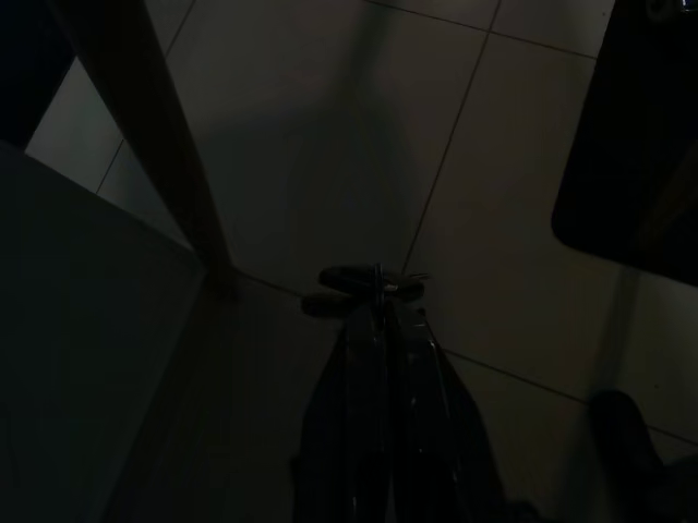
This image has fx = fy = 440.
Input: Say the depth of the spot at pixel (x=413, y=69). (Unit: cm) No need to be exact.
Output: About 81 cm.
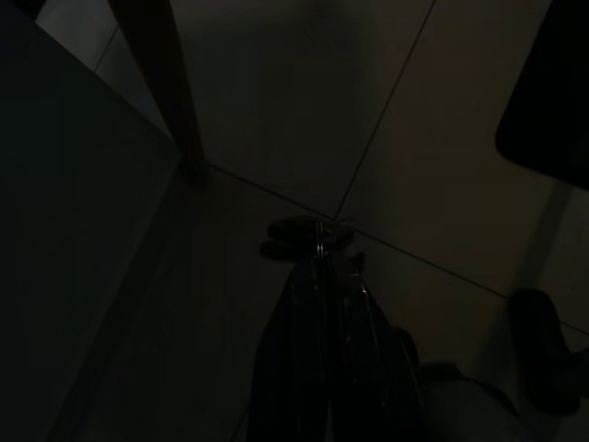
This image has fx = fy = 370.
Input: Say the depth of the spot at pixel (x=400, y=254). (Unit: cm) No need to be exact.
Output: About 63 cm.
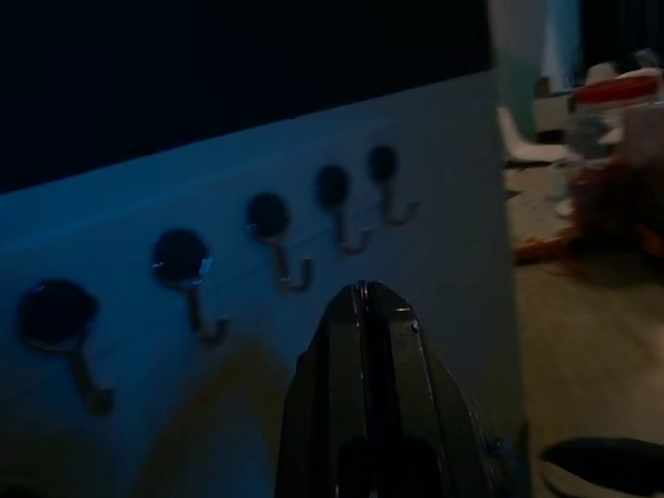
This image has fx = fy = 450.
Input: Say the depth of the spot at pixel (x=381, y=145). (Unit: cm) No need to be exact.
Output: About 23 cm.
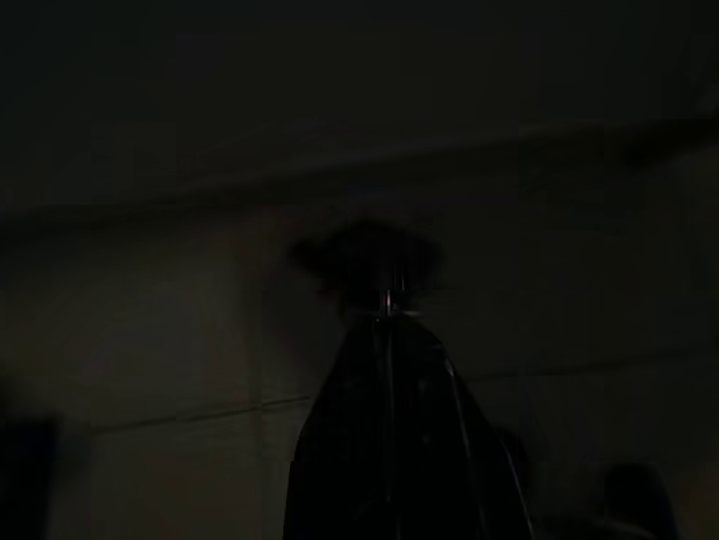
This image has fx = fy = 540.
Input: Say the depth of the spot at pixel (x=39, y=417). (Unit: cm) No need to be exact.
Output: About 72 cm.
